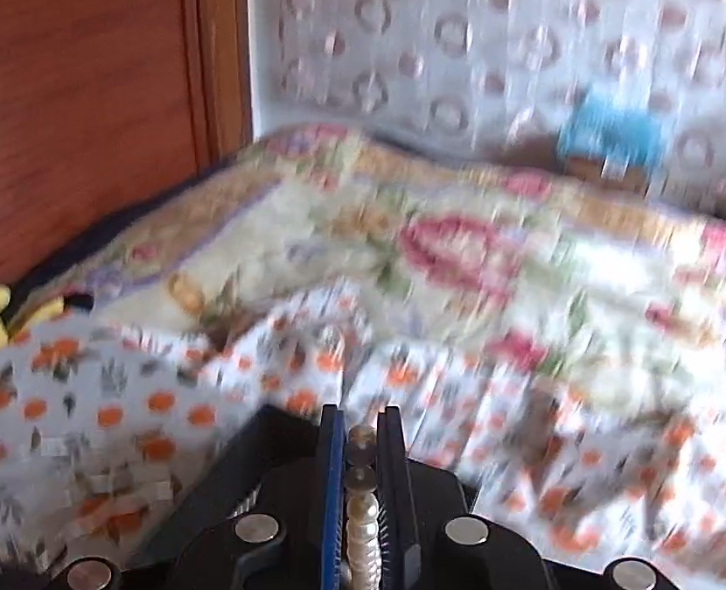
In this image, the depth of the spot at pixel (184, 239) is roughly 963 millimetres.
From the viewpoint of this photo, the spot at pixel (31, 411) is 345 millimetres away.
The distance between the camera and the spot at pixel (635, 43) comes out to 1534 millimetres.
The scene depth at the spot at pixel (572, 516) is 542 millimetres.
Relative to the camera, the spot at pixel (614, 523) sits at a depth of 505 millimetres.
The spot at pixel (212, 276) sits 920 millimetres from the camera.
